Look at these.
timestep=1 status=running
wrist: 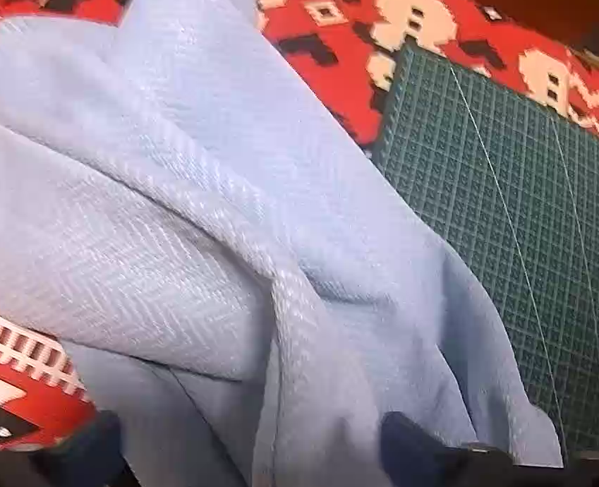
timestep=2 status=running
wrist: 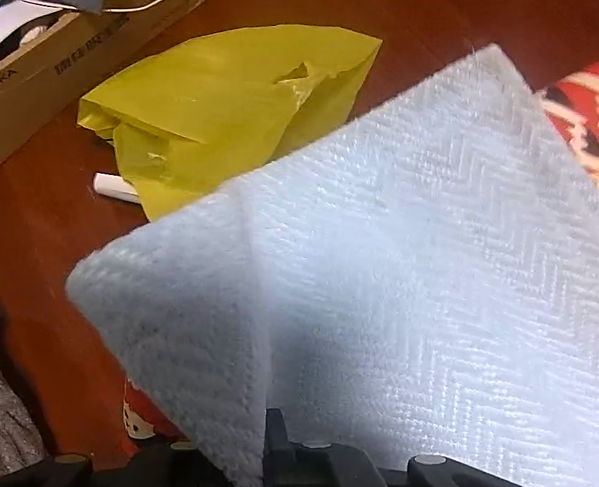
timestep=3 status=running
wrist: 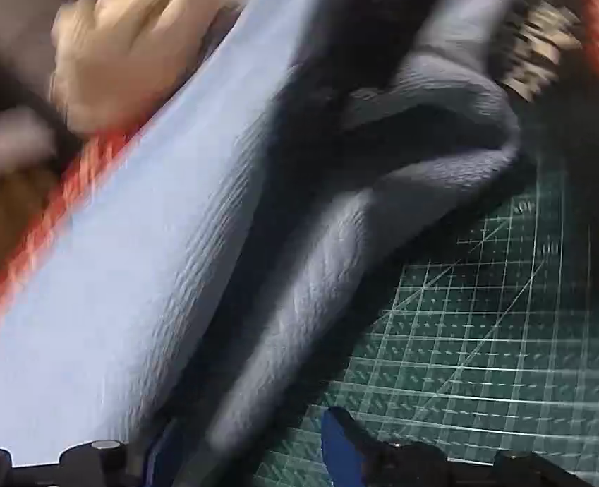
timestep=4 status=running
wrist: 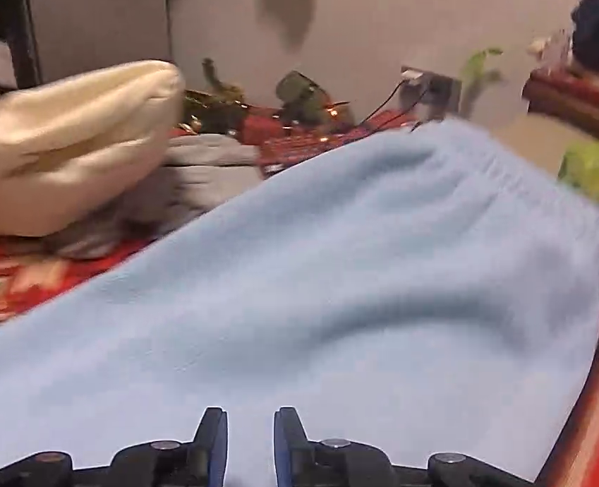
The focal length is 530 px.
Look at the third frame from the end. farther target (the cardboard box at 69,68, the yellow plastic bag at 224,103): cardboard box
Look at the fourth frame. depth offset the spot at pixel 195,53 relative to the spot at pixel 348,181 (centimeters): 148.1
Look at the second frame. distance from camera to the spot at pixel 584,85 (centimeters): 24.2
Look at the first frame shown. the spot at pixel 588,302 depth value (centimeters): 34.2
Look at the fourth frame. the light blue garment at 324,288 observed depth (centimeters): 26.8
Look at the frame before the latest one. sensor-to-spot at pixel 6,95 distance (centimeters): 148.0
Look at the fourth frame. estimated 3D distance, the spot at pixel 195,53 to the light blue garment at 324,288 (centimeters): 174.0
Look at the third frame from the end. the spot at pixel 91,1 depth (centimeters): 65.8
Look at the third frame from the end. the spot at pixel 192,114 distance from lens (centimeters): 62.0
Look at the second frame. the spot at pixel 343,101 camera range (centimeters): 64.8
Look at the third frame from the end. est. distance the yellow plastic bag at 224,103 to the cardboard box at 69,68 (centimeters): 34.7
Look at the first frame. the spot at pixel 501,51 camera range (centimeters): 40.7
